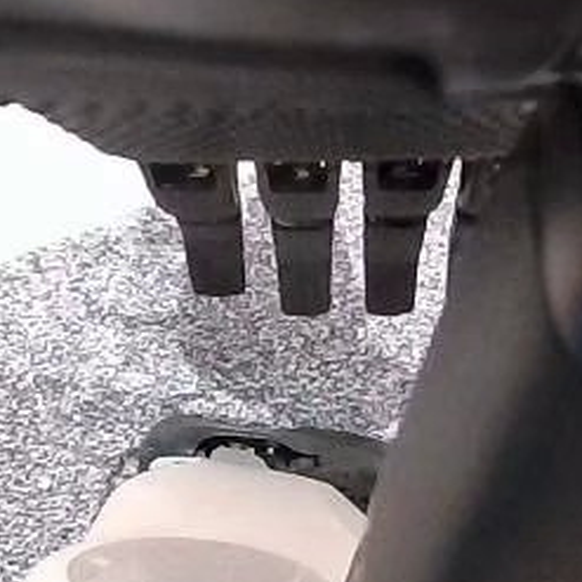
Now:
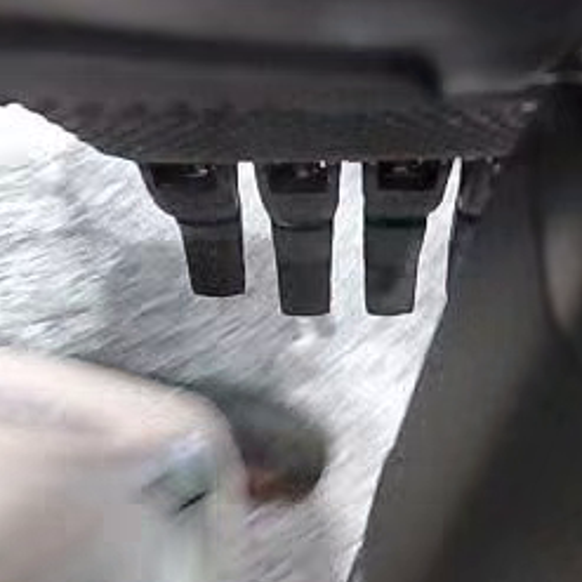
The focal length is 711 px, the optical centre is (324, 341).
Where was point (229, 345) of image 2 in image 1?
[322, 384]
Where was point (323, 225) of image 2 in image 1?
on the gripper
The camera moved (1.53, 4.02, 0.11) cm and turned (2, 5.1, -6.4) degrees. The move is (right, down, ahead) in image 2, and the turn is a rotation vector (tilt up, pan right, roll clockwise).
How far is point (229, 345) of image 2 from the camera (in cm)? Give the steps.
In image 1: (322, 384)
Lens distortion: small
With the camera's turn undone = (322, 384) rotated by (-2, -5.1, 6.4) degrees = (252, 405)
Disparity in y = 405 - 345 = 60 px
Pixels from centre = 405 - 341 = 64 px
Depth = (focal length × move down - pixels from centre × move ahead) / disparity = (711 × 4.02 - 64 × 0.11) / 60 = (2858.22 - 7.04) / 60 = 2851.18 / 60 = 47.5 cm
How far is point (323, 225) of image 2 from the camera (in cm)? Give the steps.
In image 1: it moves with the camera, so can't triangulate
Estimated depth ≈ 17.7 cm
